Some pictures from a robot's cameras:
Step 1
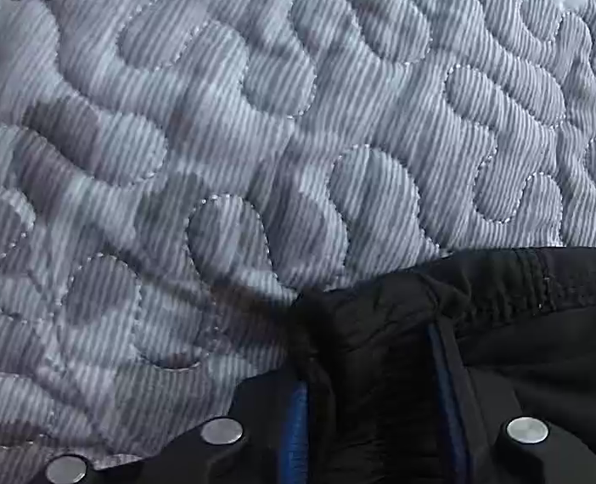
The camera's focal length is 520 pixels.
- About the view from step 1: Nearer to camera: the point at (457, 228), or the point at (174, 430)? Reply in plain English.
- The point at (174, 430) is closer to the camera.
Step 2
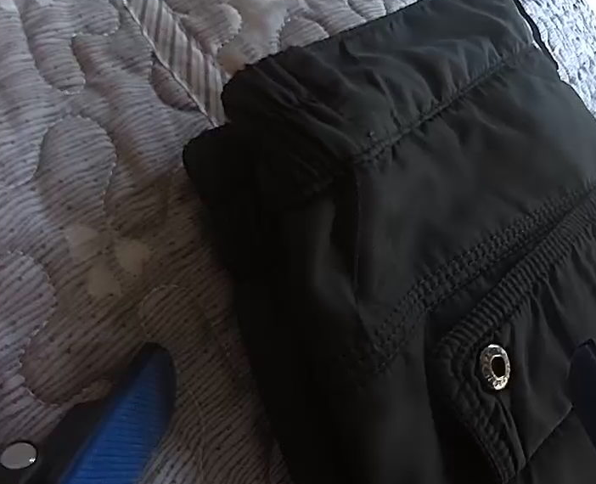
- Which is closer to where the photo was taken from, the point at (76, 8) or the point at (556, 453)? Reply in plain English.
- That would be the point at (556, 453).
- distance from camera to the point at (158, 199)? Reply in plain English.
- Close to 13.4 cm.
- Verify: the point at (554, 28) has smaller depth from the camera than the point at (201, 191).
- No.
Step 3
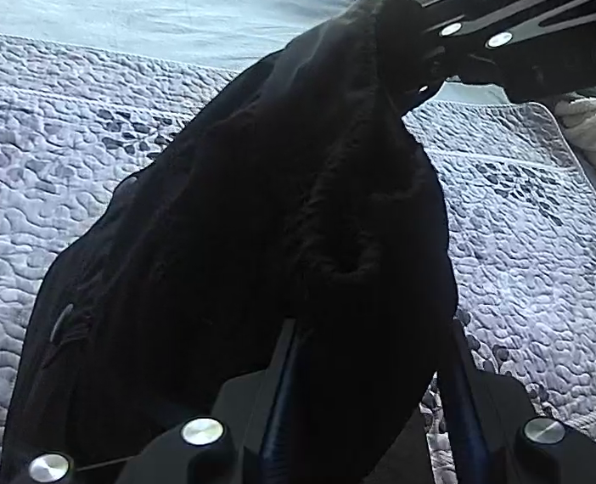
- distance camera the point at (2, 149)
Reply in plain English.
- Around 51.7 cm.
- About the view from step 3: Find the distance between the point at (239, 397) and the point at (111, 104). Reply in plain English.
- Around 63.5 cm, point to point.
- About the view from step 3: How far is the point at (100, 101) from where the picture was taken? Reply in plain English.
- I'd say 64.6 cm.
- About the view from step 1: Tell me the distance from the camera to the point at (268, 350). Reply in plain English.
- The depth is 11.0 cm.
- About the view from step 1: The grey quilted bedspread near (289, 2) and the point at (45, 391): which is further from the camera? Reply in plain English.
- The grey quilted bedspread near (289, 2), I'd say.
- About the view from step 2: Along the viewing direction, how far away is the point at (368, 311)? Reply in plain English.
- 10.7 cm, roughly.
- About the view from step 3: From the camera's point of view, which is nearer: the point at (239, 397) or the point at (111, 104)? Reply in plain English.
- the point at (239, 397)
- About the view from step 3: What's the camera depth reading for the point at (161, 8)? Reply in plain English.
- The depth is 89.6 cm.
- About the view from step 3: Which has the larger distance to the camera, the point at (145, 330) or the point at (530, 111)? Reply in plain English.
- It's the point at (530, 111).
